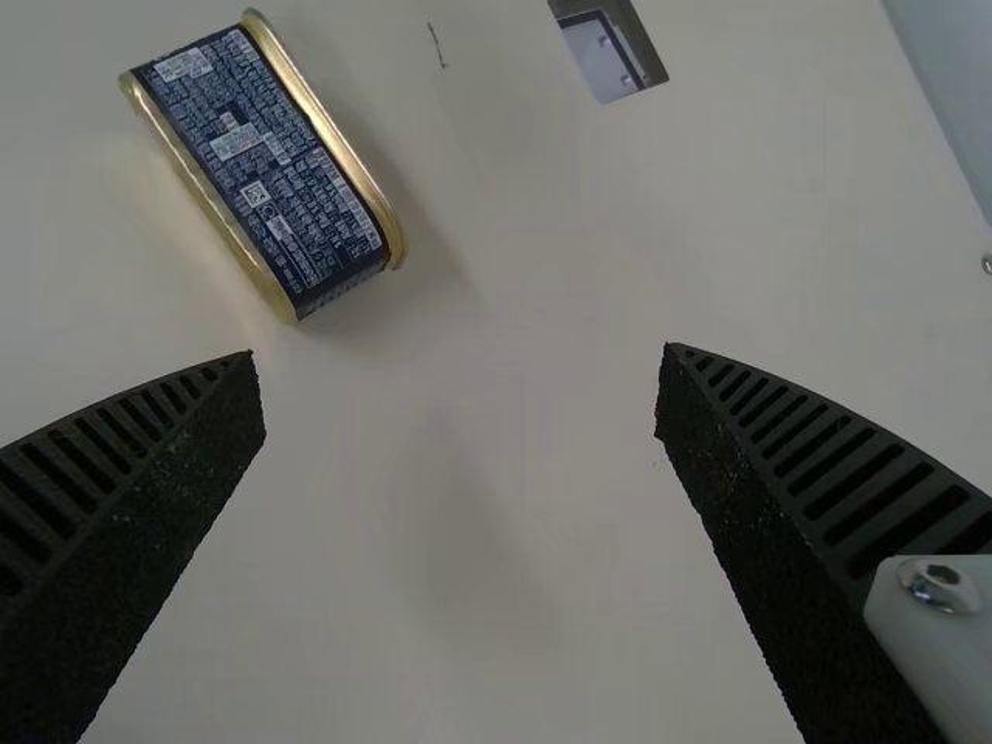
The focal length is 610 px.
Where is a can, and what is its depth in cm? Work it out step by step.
Position in the image: (264, 169)
Opposite edges: (188, 46), (351, 286)
Span in pixels = √((351 - 188)² + (286 - 46)²) = 290 px
True span ≈ 9.3 cm
Distance from the camera = focal length · true span / span in pixels = 610 · 9.3 / 290 = 19.6 cm
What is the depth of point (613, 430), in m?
0.291
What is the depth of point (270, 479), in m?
0.240
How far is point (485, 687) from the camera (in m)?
0.254
